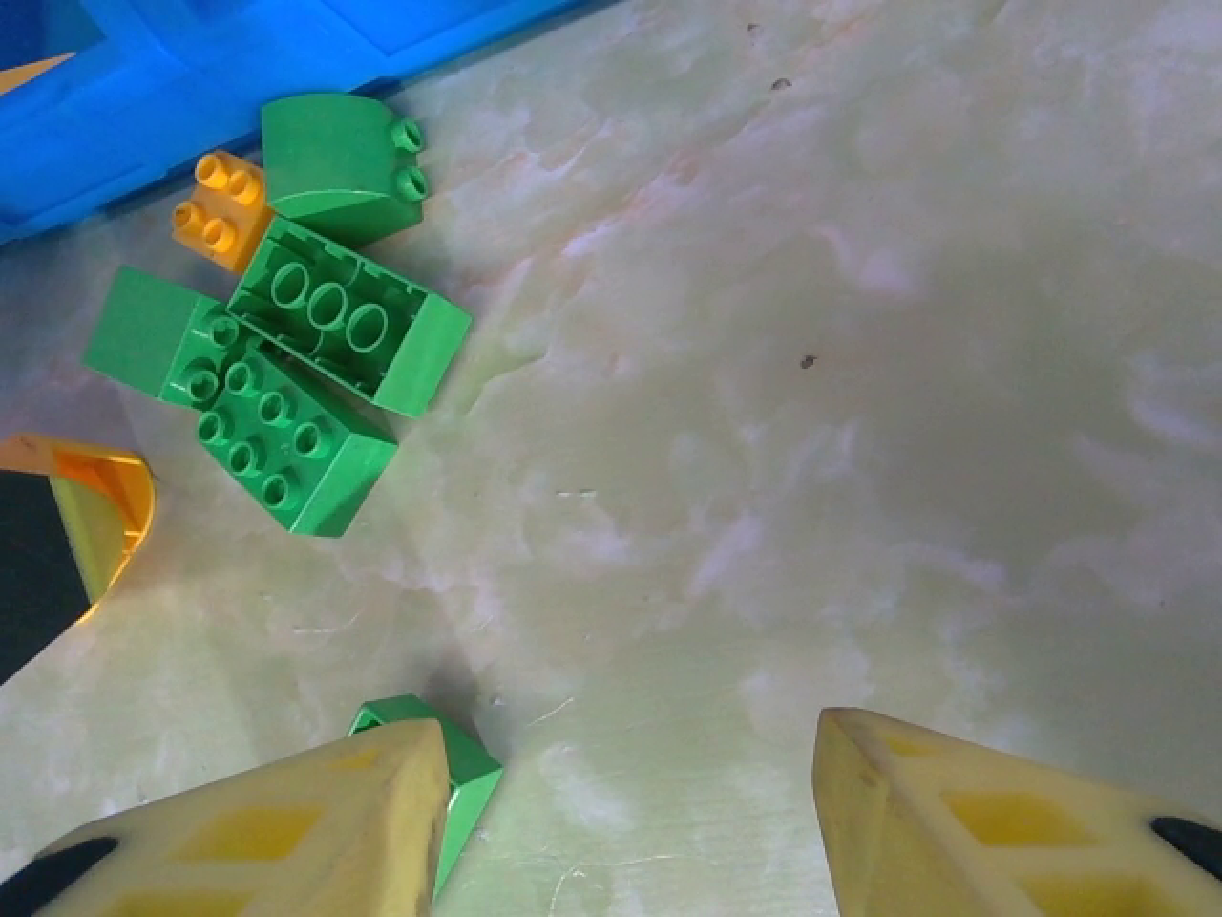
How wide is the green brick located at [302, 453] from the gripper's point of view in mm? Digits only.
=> 34
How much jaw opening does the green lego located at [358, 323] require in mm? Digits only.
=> 31
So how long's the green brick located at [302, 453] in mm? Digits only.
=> 51
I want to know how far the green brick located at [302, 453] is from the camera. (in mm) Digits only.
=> 189
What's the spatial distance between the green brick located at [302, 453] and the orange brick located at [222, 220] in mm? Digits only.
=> 81
